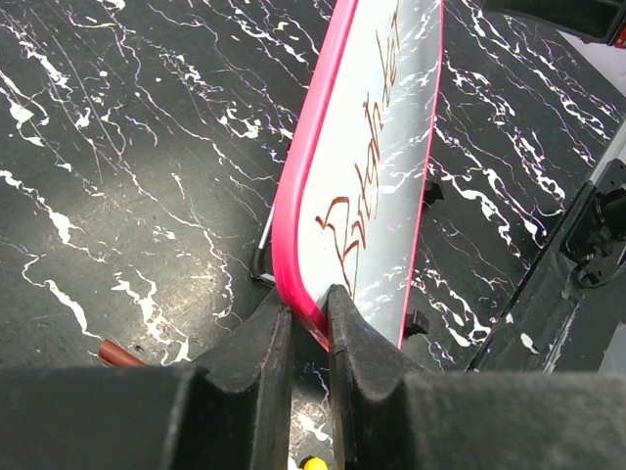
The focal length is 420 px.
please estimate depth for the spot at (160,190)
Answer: 37.4 cm
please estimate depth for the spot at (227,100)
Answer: 42.7 cm
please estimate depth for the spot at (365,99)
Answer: 16.3 cm
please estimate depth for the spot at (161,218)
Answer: 36.5 cm
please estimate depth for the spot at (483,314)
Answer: 43.3 cm
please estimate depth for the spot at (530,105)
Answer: 57.4 cm
